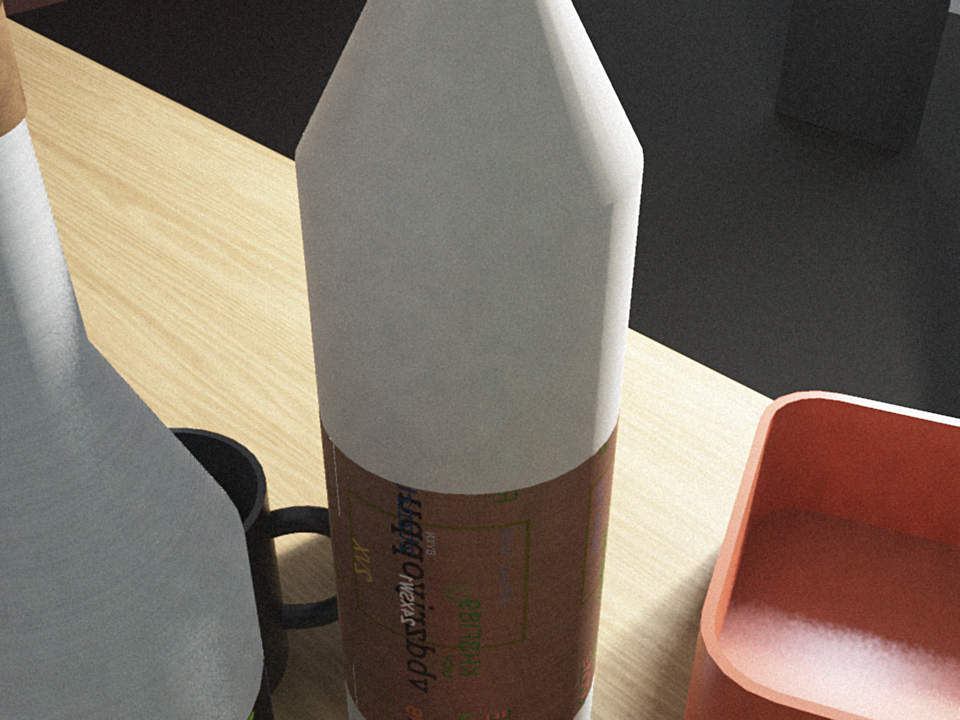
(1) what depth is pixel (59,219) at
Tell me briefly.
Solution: About 743 mm from the camera.
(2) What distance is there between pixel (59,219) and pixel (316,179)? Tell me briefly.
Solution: Just about 530 mm.
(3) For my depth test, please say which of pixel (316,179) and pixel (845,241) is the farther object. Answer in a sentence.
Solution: Pixel (845,241) sits farther back.
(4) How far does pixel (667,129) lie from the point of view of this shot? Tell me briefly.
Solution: Around 2638 mm.
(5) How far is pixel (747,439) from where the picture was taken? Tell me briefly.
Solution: Close to 563 mm.
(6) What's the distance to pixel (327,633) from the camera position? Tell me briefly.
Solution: About 461 mm from the camera.
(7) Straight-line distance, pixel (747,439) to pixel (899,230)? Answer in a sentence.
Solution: I get 1850 mm.
